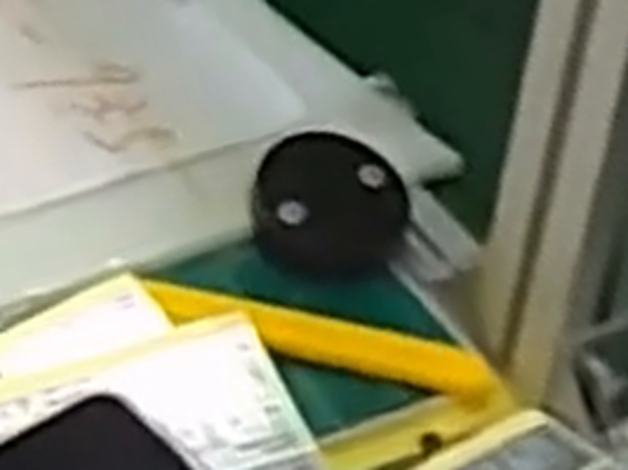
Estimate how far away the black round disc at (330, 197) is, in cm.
69.9
